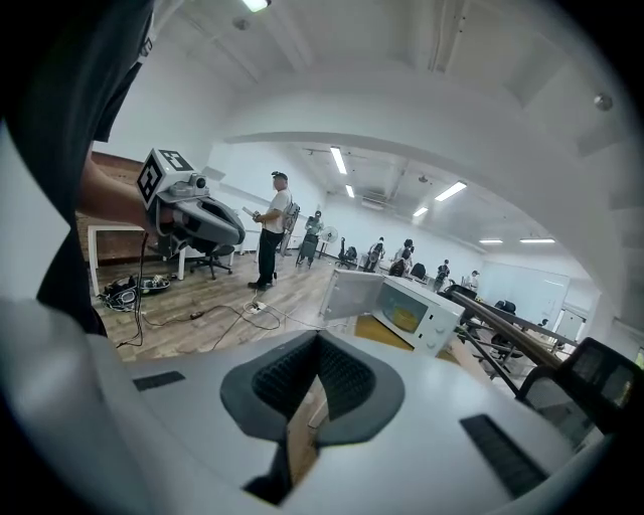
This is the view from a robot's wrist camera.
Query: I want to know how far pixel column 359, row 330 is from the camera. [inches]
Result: approximately 27.2 inches
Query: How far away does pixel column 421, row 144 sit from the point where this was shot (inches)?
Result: approximately 41.4 inches
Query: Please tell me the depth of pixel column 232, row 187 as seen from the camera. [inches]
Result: approximately 98.2 inches
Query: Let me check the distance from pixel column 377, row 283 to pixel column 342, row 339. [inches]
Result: approximately 31.0 inches
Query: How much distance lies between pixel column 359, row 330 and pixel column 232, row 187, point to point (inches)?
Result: approximately 122.0 inches
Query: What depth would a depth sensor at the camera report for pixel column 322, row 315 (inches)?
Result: approximately 25.4 inches
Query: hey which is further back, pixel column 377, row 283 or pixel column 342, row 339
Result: pixel column 377, row 283
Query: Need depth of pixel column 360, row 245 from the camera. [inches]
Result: approximately 227.9 inches
